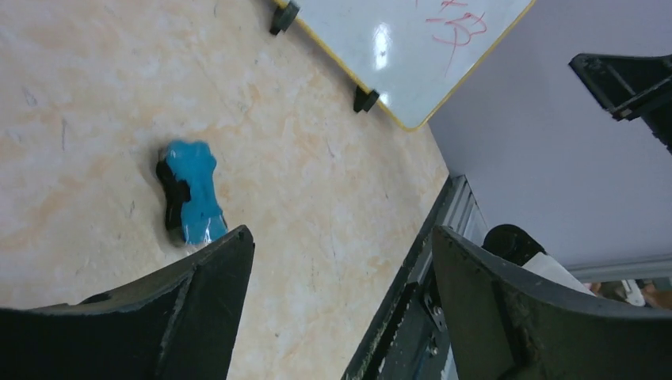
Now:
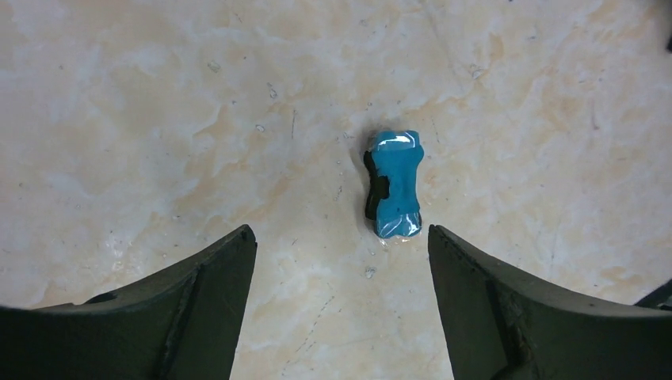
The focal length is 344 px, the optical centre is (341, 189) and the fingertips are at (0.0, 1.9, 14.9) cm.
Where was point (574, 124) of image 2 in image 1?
[319, 152]
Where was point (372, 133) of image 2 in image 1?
[160, 148]
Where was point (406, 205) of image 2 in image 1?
[209, 209]
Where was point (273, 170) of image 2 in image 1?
[37, 186]
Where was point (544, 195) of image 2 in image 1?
[315, 205]
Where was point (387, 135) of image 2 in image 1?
[179, 144]
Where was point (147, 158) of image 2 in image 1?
out of view
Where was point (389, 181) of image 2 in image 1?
[189, 186]
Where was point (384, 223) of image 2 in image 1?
[191, 228]
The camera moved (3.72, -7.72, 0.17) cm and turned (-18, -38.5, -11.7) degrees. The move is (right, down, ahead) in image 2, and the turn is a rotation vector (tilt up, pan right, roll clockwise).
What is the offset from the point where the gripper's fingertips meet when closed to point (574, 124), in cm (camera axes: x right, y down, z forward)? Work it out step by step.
Match in image 1: (319, 152)
Lens distortion: small
With the camera's turn undone = (319, 152) rotated by (18, 38.5, 11.7) degrees = (620, 32)
Parallax in y = 32 - 124 = -92 px
Pixels from centre = 32 - 189 = -157 px
Depth = (focal length · move down - pixels from centre · move ahead) / parallax = (344 · (-7.72) - (-157) · 0.17) / (-92) = (-2655.68 - (-26.69)) / (-92) = -2628.99 / (-92) = 28.6 cm
Right of the camera ≈ 19.6 cm
Down from the camera ≈ -5.5 cm
From the fingertips = (right, down, depth) - fingertips = (19.6, -5.5, 28.6) - (0.0, 1.9, 14.9) = (19.6, -7.4, 13.7) cm
Would the fingertips close on that exact spot? no
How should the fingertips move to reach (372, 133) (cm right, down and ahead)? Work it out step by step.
Match in image 1: (160, 148)
Lens distortion: small
With the camera's turn undone = (160, 148) rotated by (18, 38.5, 11.7) degrees = (425, 24)
Parallax in y = 24 - 133 = -109 px
Pixels from centre = 24 - 189 = -165 px
Depth = (focal length · move down - pixels from centre · move ahead) / parallax = (344 · (-7.72) - (-165) · 0.17) / (-109) = (-2655.68 - (-28.05)) / (-109) = -2627.63 / (-109) = 24.1 cm
Right of the camera = (x - centre x) · depth / focal length = (372 - 341) · 24.1 / 344 = 2.2 cm
Down from the camera = (y - centre y) · depth / focal length = (133 - 189) · 24.1 / 344 = -3.9 cm
From the fingertips = (right, down, depth) - fingertips = (2.2, -3.9, 24.1) - (0.0, 1.9, 14.9) = (2.2, -5.8, 9.2) cm
Would the fingertips close on that exact spot? no
